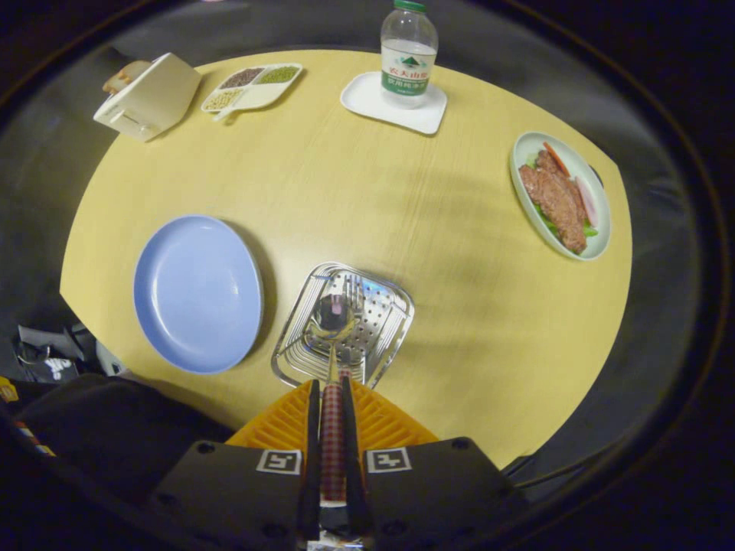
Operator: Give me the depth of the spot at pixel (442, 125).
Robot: Maybe 26.1 cm.
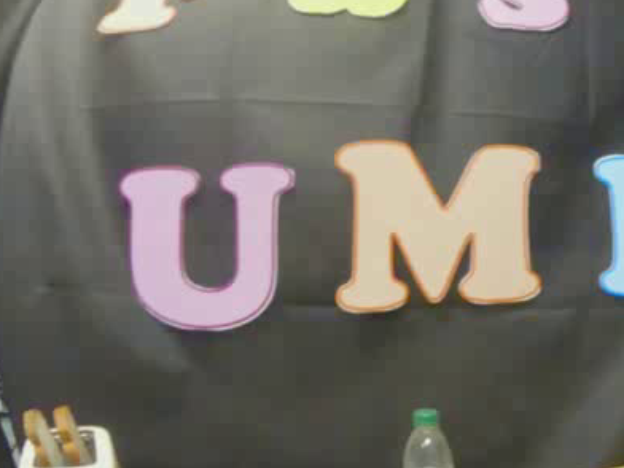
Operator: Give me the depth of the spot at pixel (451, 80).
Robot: Maybe 82.1 cm.
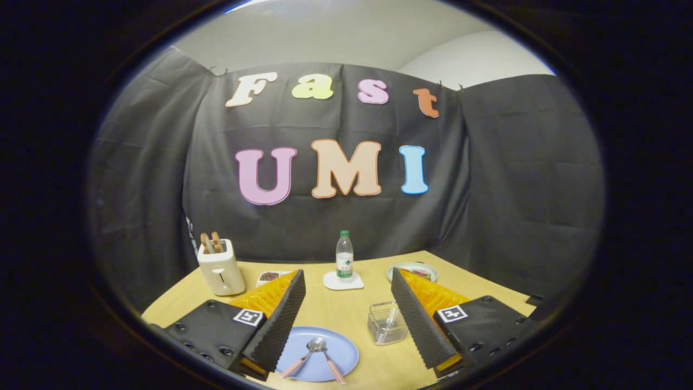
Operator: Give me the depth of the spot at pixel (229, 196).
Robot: Maybe 68.8 cm.
